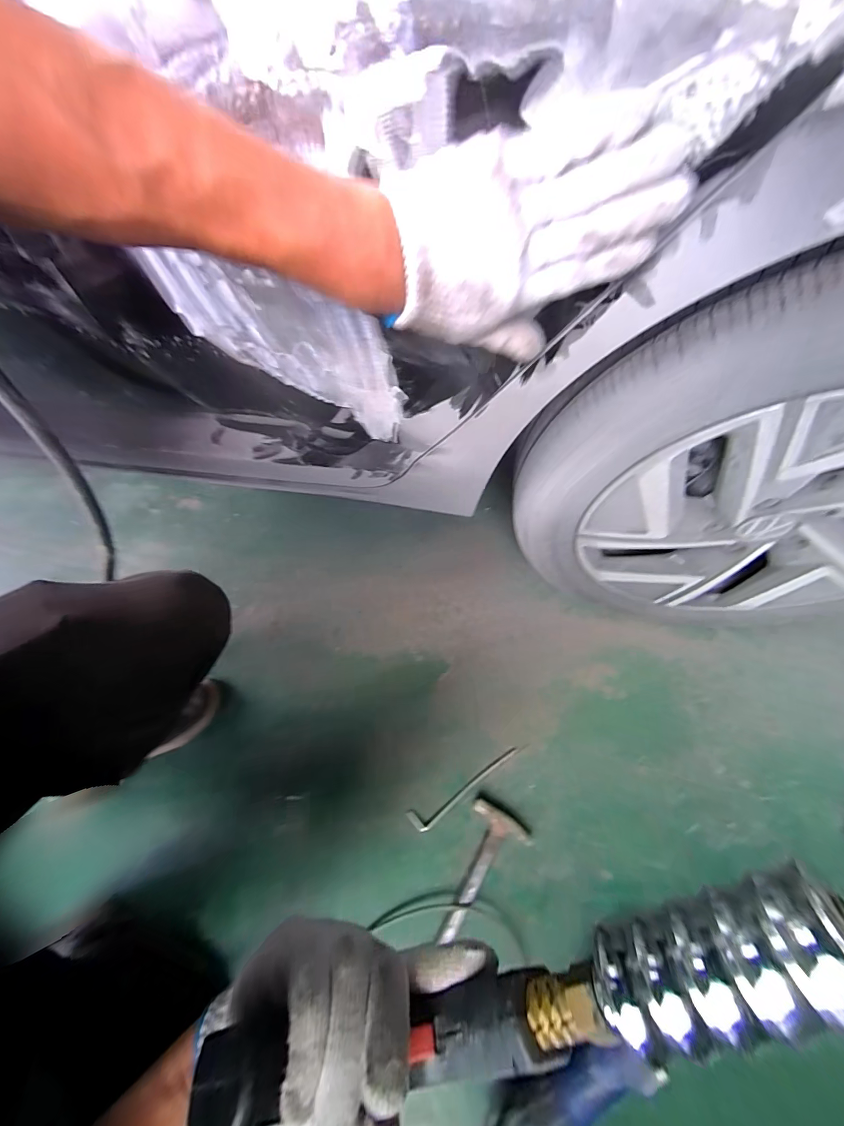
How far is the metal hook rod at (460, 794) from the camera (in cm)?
67.2
